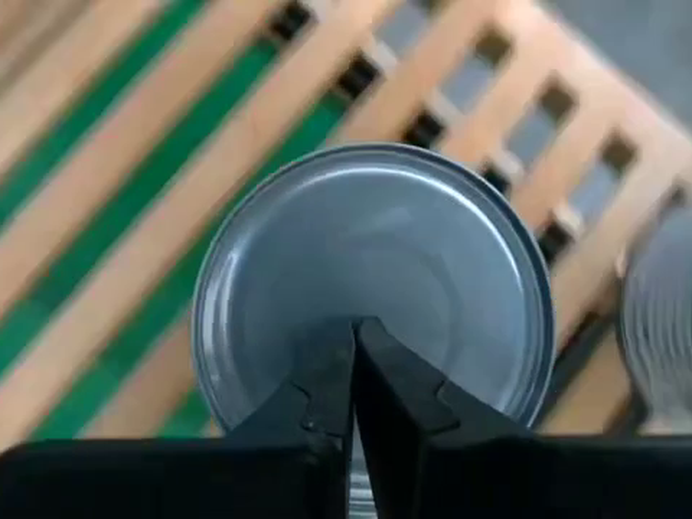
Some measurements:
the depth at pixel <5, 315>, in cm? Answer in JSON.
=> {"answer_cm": 12}
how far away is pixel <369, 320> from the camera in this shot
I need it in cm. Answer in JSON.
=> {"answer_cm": 11}
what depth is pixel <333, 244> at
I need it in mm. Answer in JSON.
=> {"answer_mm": 109}
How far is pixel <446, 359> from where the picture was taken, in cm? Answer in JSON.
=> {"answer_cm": 11}
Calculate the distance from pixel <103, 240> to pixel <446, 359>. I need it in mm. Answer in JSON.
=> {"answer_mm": 101}
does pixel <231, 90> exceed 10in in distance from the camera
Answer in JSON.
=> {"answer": false}
